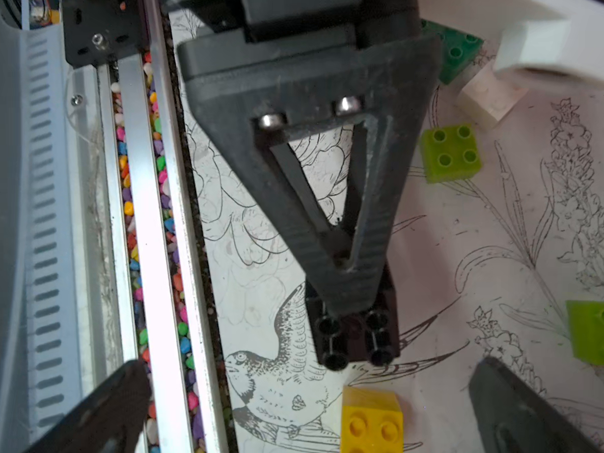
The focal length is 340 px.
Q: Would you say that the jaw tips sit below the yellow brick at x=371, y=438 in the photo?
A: No.
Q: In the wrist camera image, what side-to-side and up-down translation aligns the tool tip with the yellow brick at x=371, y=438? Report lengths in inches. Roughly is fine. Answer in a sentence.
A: Pointing the fingers straight at the yellow brick at x=371, y=438 calls for a shift of 1 in right and 4 in down.
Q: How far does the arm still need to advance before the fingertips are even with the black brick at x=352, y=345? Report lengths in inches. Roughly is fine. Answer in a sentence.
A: Moving straight along its axis, the tool tip reaches the level of the black brick at x=352, y=345 after 1 in.
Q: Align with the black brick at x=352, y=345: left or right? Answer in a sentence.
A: To center on the black brick at x=352, y=345, the arm must translate right.
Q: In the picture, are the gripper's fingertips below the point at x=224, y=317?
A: Yes.
